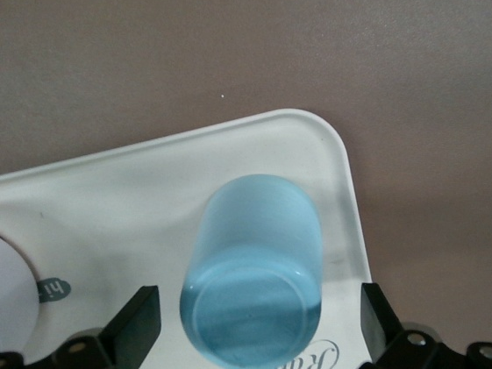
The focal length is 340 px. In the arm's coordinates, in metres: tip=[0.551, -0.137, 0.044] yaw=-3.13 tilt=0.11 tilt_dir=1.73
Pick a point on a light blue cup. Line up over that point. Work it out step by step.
Light blue cup: at (250, 305)
Spot straight below the gripper: (262, 290)
Offset right in the image ≈ -0.002 m
Offset up in the image ≈ 0.014 m, after correcting for the viewing angle (in raw pixels, the point is below the landing spot)
Image right, in the arm's axes = (cos(yaw), sin(yaw)) = (cos(-3.13), sin(-3.13)) = (-1.000, -0.012)
Image up, in the arm's axes = (-sin(yaw), cos(yaw)) = (0.012, -1.000)
Move = offset right × image right + offset up × image up = -0.002 × (-1.000, -0.012) + 0.014 × (0.012, -1.000) = (0.002, -0.014) m
Goal = tip + move = (0.551, -0.137) + (0.002, -0.014) = (0.553, -0.151) m
Distance to move = √(0.002² + (-0.014)²) = 0.014 m
Lined up before the move (within 0.02 m)? 0.014 < 0.02, so yes
